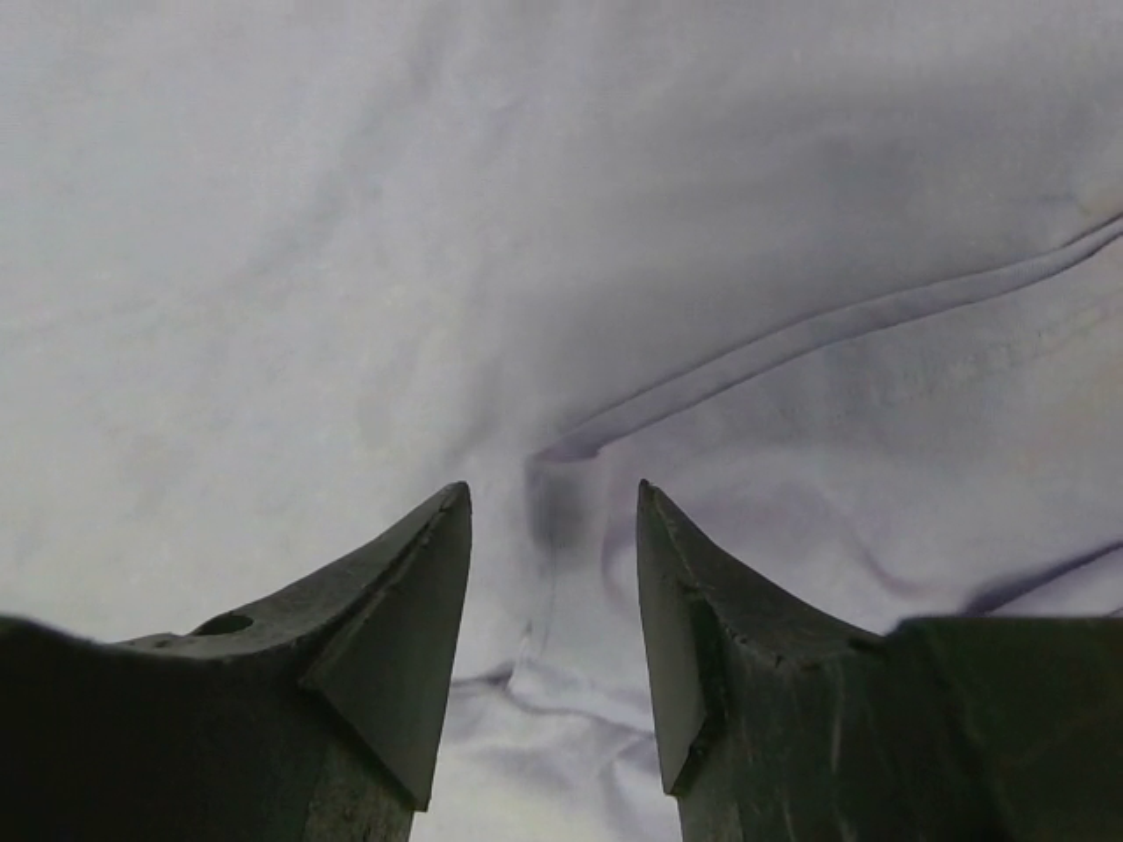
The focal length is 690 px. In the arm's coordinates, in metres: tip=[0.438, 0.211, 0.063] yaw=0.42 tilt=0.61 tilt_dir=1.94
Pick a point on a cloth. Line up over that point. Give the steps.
Cloth: pixel (769, 258)
Spot straight below the gripper: (552, 439)
Error right in the picture ≈ 0.058 m
Error up in the picture ≈ 0.050 m
Picture right, in the arm's axes = (cos(yaw), sin(yaw)) = (cos(0.42), sin(0.42)) = (0.913, 0.408)
Picture up, in the arm's axes = (-sin(yaw), cos(yaw)) = (-0.408, 0.913)
Move = error right × picture right + error up × picture up = 0.058 × (0.913, 0.408) + 0.050 × (-0.408, 0.913) = (0.033, 0.069) m
New position = tip + move = (0.438, 0.211) + (0.033, 0.069) = (0.471, 0.280) m
Distance to move = √(0.033² + 0.069²) = 0.076 m
Lined up before the move (within 0.02 m)? 0.076 ≥ 0.02, so no
